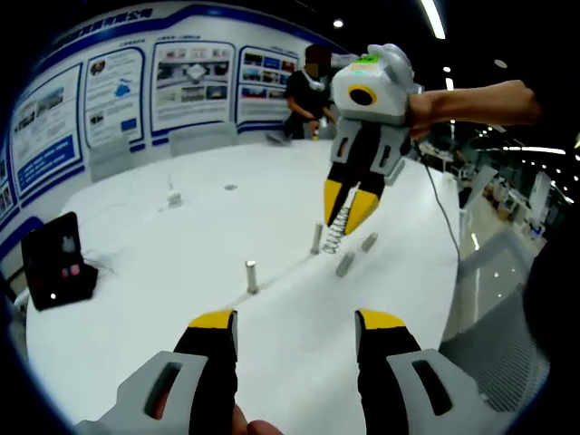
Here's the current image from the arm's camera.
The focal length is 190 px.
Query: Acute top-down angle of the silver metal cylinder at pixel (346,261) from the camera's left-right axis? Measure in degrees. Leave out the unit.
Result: 55
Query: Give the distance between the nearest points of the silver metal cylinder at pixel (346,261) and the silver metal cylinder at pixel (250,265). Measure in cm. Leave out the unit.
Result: 12.3
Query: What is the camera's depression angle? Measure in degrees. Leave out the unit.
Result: 32
